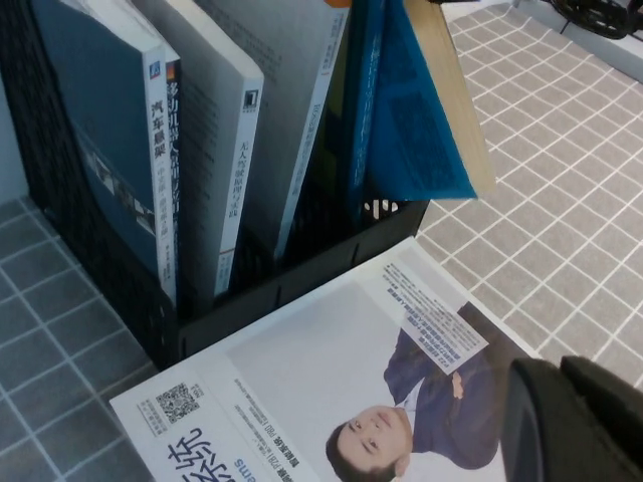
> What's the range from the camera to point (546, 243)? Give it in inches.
25.7in.
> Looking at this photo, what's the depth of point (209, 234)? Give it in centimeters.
41.7cm.
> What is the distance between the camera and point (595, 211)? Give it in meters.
0.704m.
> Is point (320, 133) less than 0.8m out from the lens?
Yep.
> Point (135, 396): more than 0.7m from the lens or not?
Nope.
